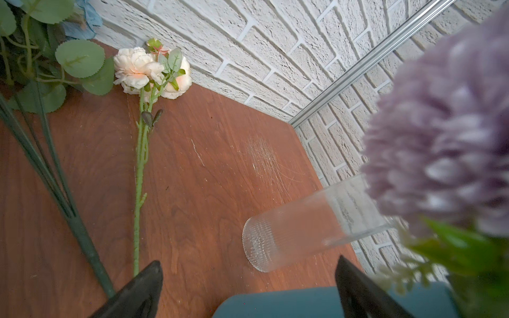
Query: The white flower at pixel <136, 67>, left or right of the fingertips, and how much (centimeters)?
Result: left: 15.8
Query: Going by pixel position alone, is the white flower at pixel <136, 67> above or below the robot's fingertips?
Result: above
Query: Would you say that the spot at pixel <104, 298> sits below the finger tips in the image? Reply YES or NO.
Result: YES
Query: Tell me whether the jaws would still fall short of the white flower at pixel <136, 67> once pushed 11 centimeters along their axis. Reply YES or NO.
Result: YES
